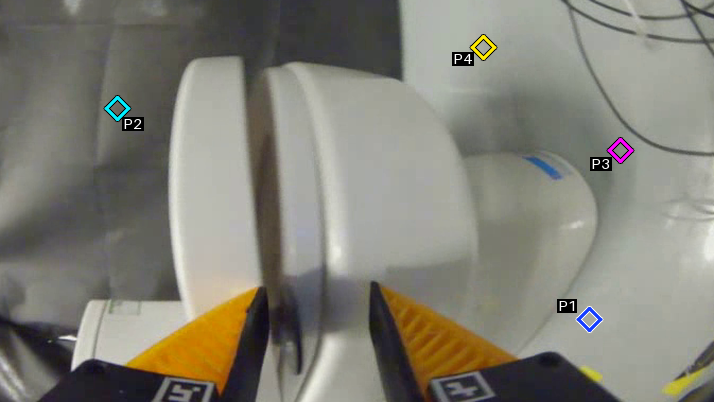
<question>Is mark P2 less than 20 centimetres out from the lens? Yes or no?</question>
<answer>no</answer>
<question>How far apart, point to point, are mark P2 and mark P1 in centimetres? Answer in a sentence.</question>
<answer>The 3D distance between mark P2 and mark P1 comes to 87.4 centimetres.</answer>
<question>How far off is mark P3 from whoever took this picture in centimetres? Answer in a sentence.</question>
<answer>Mark P3 lies at roughly 32.5 centimetres from the camera.</answer>
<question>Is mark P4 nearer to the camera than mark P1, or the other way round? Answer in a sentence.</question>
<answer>When mark P1 and mark P4 are compared by distance to the camera, the closer is mark P1.</answer>
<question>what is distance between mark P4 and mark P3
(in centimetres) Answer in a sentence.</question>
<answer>The distance of mark P4 from mark P3 is about 32.5 centimetres.</answer>
